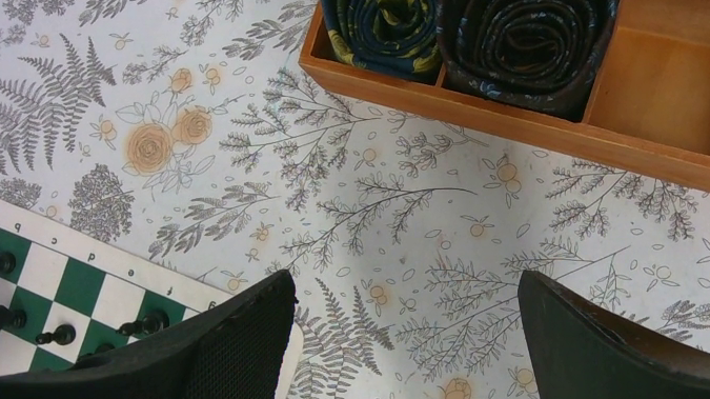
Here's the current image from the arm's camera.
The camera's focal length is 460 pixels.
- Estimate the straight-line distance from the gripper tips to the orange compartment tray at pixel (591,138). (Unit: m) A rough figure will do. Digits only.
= 0.15
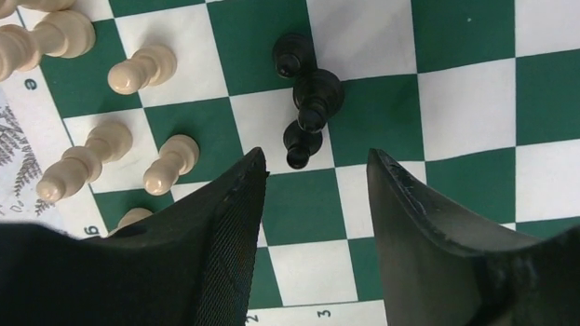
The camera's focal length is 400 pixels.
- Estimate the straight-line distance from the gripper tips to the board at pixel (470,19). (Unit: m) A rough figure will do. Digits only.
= 0.07
